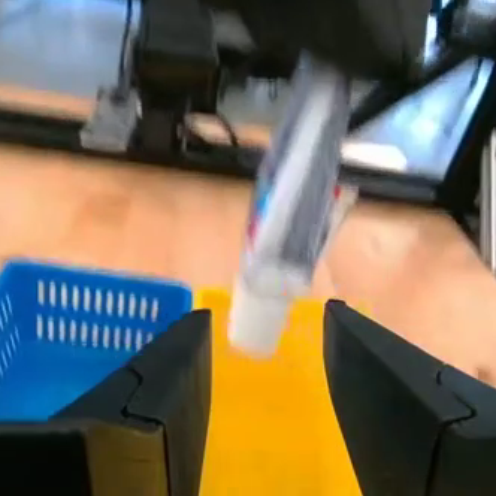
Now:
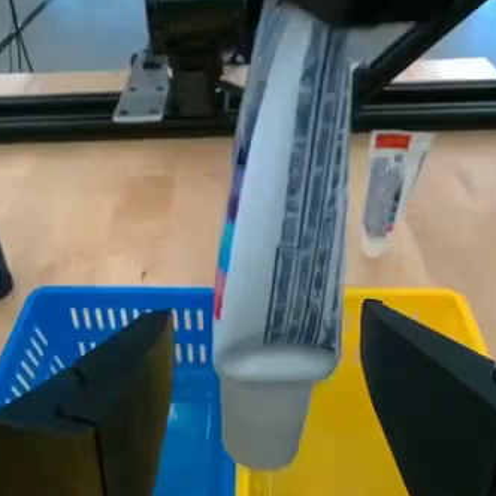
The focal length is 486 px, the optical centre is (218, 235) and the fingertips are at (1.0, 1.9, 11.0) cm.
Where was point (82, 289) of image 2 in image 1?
[54, 265]
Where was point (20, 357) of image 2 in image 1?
out of view
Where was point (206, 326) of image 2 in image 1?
[160, 315]
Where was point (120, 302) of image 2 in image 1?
[88, 282]
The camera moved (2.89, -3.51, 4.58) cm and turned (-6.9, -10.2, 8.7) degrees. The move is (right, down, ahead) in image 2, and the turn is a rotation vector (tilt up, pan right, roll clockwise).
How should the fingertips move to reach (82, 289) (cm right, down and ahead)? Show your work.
Same point in image 1: (54, 265)
Lens distortion: small
Corrected for the turn = (54, 265) rotated by (6.9, 10.2, -8.7) degrees = (148, 223)
Shift in x = 148 − 82 = 66 px
Pixels from centre = 148 − 218 = -70 px
Depth = (focal length × move right − pixels from centre × move ahead) ÷ shift = (486 × 2.89 − (-70) × 4.58) ÷ 66 = (1404.54 − (-320.6)) ÷ 66 = 1725.14 ÷ 66 = 26.1 cm
Right of the camera = (x − centre x) × depth ÷ focal length = (82 − 218) × 26.1 ÷ 486 = -7.3 cm
Down from the camera = (y − centre y) × depth ÷ focal length = (289 − 235) × 26.1 ÷ 486 = 2.9 cm
Offset = (right, down, depth) − fingertips = (-7.3, 2.9, 26.1) − (1.0, 1.9, 11.0) = (-8.3, 1.0, 15.1) cm
Is that point where the fingertips would close? no
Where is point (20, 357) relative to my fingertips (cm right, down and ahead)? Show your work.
Same point in image 1: out of view, so can't triangulate
Estimated depth ≈ 23.9 cm
Right of the camera ≈ -9.9 cm
Down from the camera ≈ 6.1 cm
Offset = (right, down, depth) − fingertips = (-9.9, 6.1, 23.9) − (1.0, 1.9, 11.0) = (-10.9, 4.2, 12.9) cm
Is that point where the fingertips would close? no
